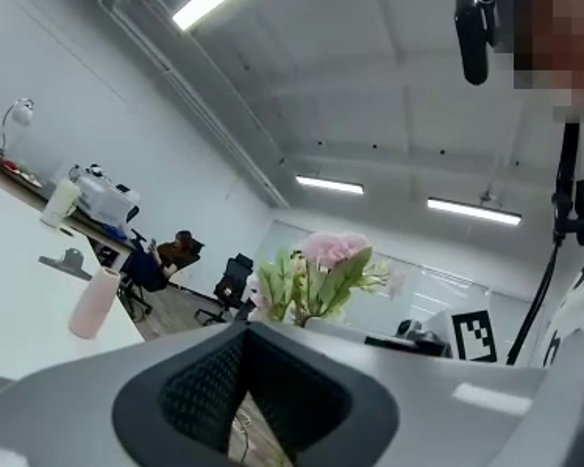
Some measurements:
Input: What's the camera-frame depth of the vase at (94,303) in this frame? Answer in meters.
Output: 0.307m.
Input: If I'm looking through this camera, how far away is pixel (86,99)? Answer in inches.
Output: 83.2in.
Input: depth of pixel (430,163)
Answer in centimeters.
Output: 339.2cm.
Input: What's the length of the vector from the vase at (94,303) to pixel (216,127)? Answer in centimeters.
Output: 383.0cm.
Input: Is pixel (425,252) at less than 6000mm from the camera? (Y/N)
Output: Y.
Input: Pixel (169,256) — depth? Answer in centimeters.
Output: 242.2cm.
